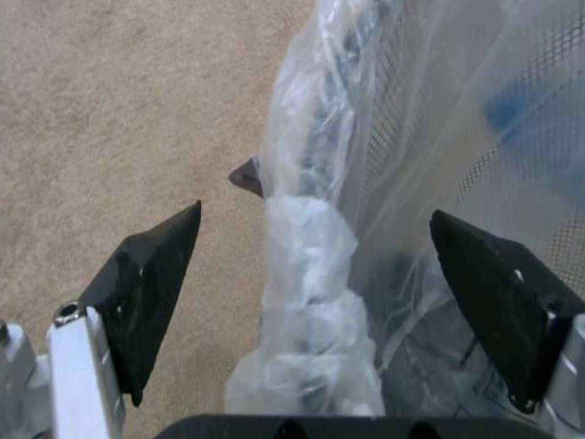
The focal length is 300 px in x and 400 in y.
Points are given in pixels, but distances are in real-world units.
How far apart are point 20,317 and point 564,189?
1.548ft

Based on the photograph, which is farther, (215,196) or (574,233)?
(215,196)

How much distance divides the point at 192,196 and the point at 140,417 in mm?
184

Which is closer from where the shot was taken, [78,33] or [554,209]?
[554,209]

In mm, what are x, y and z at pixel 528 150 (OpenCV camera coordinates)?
(144, -31, 183)

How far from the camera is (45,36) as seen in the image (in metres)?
0.446

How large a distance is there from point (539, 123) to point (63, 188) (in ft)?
1.509

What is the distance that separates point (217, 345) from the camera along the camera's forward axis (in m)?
0.303

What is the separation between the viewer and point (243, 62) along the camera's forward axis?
0.432 m

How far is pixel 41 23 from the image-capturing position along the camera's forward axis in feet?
1.490

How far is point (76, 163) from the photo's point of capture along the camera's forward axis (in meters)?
0.376

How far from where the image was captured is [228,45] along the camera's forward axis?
442 mm

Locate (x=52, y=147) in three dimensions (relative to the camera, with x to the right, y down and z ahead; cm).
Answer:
(-30.4, -6.9, 38.2)

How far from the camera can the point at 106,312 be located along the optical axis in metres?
0.077

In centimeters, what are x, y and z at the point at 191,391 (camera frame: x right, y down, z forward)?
(-9.6, 12.4, 28.8)

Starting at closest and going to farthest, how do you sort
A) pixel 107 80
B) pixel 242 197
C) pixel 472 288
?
pixel 472 288 → pixel 242 197 → pixel 107 80

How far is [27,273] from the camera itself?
0.326 m

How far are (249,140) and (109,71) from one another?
220 mm

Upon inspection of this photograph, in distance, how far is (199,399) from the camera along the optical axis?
0.286 metres

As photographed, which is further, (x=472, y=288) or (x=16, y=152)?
(x=16, y=152)

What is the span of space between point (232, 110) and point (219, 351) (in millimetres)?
235

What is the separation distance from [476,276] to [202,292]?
0.914 feet

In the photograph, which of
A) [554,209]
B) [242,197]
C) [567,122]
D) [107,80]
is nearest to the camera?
[567,122]
